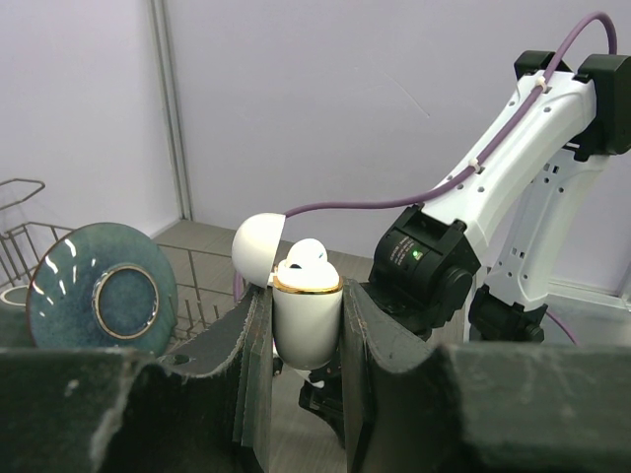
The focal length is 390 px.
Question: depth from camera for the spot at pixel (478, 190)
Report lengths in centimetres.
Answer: 33.6cm, roughly.

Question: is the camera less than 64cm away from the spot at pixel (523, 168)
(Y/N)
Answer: Y

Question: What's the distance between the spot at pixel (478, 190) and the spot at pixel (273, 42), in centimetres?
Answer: approx 61.0cm

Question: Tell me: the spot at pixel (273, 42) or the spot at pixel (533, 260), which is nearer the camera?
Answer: The spot at pixel (533, 260) is nearer the lens.

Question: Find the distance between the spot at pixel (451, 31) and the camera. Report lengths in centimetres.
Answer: 66.2cm or so.

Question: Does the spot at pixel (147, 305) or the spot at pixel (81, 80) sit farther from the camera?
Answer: The farther one is the spot at pixel (81, 80).

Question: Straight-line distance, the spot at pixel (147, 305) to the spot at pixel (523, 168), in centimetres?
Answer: Straight line: 46.2cm.

